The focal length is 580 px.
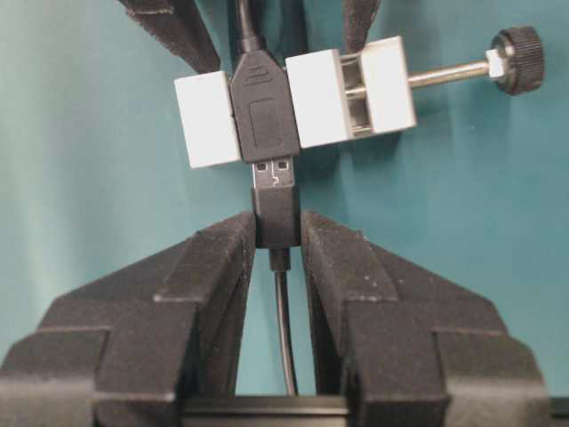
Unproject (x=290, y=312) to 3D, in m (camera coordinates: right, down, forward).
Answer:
(0.003, 0.029, 0.186)

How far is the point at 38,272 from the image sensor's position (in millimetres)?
185

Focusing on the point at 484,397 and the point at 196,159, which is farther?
the point at 196,159

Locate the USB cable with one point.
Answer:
[276, 211]

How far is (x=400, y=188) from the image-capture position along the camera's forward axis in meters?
0.178

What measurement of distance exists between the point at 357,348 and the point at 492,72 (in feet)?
0.366

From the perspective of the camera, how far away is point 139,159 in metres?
0.179

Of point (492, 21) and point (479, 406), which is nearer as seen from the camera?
point (479, 406)

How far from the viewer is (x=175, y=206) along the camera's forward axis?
0.181 meters

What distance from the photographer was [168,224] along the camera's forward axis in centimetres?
18.2

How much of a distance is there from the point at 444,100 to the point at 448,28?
0.069 feet

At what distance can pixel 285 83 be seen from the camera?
0.163 metres

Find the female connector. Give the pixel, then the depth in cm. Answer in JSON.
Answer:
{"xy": [267, 110], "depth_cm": 15.7}

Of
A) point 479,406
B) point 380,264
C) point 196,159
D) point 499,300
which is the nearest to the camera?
point 479,406

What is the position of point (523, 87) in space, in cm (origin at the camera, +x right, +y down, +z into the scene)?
(6.5, -3.6, 15.5)

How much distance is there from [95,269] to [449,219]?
0.113 meters

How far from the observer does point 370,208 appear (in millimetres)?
179

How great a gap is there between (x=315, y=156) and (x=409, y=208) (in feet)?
0.110

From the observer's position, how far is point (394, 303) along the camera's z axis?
3.32 inches
